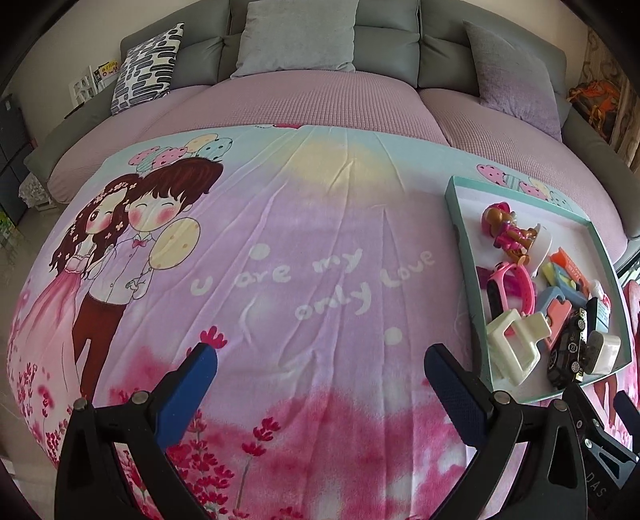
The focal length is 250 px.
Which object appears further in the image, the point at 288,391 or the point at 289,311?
the point at 289,311

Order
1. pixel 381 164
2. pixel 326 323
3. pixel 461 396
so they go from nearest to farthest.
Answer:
pixel 461 396 → pixel 326 323 → pixel 381 164

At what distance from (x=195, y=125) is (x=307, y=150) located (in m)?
0.305

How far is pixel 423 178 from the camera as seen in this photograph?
26.3 centimetres

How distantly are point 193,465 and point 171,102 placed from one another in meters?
0.959

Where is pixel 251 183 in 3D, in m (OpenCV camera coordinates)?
(-0.076, -0.105, 0.259)

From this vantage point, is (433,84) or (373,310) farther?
(433,84)

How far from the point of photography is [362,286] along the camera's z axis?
0.639 feet

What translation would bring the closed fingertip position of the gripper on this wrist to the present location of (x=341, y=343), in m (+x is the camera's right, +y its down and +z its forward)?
(0.016, 0.014, 0.040)

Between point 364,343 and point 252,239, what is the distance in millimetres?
134

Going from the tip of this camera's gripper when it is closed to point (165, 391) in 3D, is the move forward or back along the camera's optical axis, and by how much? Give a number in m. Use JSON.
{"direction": "back", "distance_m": 0.064}

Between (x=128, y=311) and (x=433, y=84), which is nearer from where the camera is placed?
(x=128, y=311)

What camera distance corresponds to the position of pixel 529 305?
0.503ft

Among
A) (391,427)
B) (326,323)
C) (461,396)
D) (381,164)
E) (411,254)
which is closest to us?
(461,396)

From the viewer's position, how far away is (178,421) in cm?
6.4

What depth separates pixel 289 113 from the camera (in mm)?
385

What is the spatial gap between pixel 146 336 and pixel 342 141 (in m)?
0.331

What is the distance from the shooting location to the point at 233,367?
0.160 metres

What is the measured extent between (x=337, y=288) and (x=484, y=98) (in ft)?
2.636

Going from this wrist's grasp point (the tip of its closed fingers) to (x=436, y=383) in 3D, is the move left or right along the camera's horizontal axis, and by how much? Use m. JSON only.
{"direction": "right", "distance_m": 0.052}

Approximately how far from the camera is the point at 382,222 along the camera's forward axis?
0.228 m

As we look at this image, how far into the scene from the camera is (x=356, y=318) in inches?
7.13

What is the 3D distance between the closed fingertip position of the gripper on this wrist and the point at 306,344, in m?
0.044

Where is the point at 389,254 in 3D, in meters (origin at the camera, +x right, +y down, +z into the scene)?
(0.062, -0.019, 0.209)

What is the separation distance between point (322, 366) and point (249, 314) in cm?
6.8

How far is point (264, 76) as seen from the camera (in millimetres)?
536

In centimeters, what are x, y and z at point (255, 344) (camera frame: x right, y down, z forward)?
(-4.6, 5.0, 17.0)
